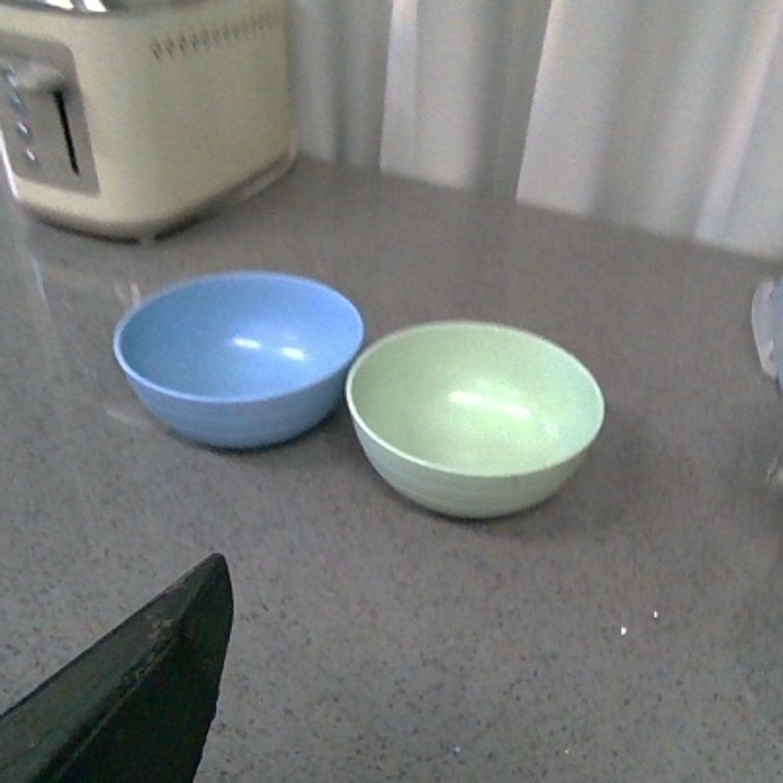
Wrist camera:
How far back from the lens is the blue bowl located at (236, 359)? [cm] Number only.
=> 47.8
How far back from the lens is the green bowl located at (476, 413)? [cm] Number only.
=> 46.3
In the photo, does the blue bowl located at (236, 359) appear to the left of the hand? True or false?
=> True
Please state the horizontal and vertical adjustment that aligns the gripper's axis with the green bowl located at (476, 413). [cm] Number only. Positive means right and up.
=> -0.8, -16.8
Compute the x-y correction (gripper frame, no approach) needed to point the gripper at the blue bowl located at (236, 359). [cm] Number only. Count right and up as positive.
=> -15.6, -14.7
